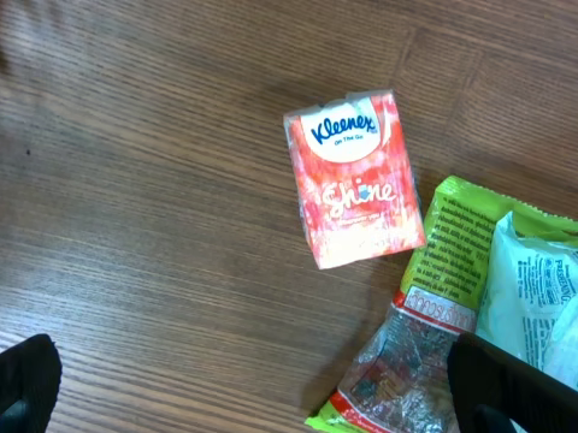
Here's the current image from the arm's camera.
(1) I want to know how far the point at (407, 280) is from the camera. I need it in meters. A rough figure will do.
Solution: 0.21 meters
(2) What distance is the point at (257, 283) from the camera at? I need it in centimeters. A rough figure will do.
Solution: 22 centimeters
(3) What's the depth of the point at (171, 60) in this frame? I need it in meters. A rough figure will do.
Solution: 0.19 meters
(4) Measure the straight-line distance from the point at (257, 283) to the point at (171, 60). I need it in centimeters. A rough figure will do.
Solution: 13 centimeters
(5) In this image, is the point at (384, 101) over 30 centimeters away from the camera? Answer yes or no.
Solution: no
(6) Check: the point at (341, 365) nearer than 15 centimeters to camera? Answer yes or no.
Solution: no
